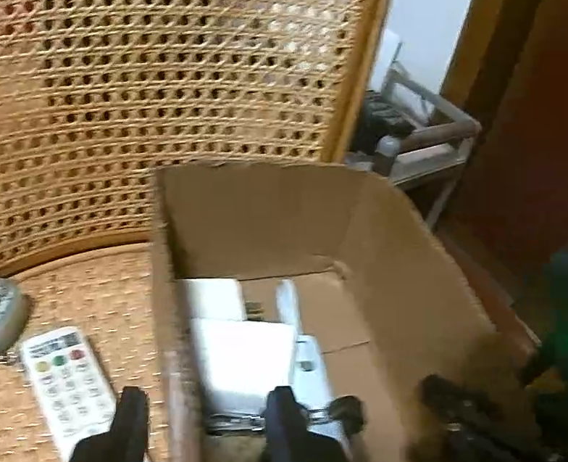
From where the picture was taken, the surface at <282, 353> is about 24.0cm away.
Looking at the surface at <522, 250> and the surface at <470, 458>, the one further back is the surface at <522, 250>.
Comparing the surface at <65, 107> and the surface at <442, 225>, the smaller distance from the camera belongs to the surface at <65, 107>.
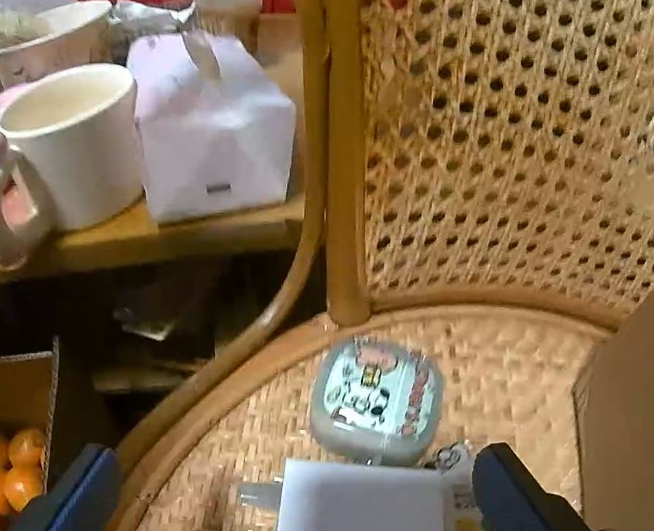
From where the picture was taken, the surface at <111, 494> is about 8.9cm away.
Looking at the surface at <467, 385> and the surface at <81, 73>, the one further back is the surface at <81, 73>.
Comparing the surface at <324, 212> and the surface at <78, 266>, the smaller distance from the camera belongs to the surface at <324, 212>.
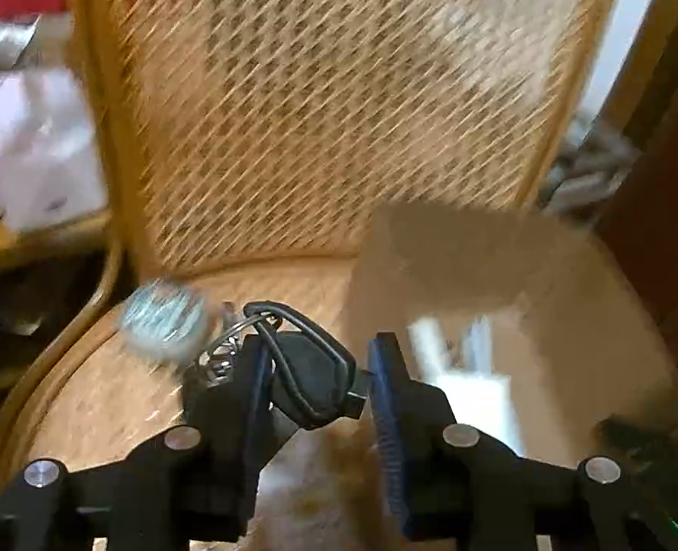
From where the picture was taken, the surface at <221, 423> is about 8.9cm away.
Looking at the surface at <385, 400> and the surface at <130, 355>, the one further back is the surface at <130, 355>.
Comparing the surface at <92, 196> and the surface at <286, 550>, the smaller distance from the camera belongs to the surface at <286, 550>.
